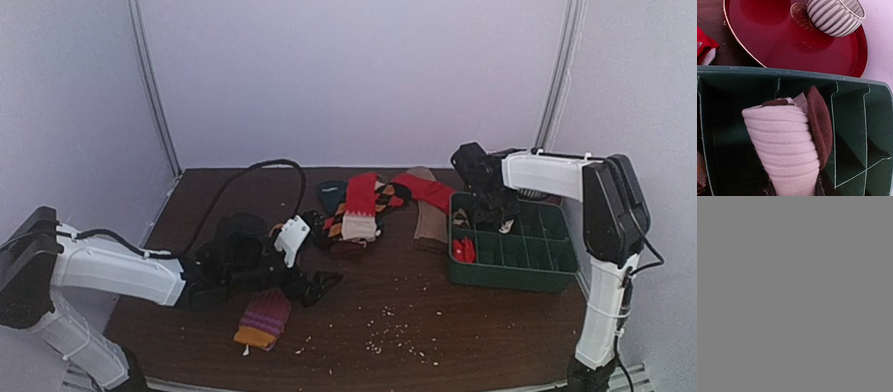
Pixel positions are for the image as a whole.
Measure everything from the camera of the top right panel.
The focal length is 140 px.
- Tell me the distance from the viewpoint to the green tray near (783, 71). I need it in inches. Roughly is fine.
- 4in
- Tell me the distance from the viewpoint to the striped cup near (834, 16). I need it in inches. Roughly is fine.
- 7in
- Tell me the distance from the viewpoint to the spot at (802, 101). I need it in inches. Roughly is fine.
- 3in
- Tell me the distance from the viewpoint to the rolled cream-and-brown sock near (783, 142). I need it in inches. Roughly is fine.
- 3in
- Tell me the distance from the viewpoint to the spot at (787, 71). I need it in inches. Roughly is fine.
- 4in
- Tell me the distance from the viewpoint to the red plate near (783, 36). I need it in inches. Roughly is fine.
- 8in
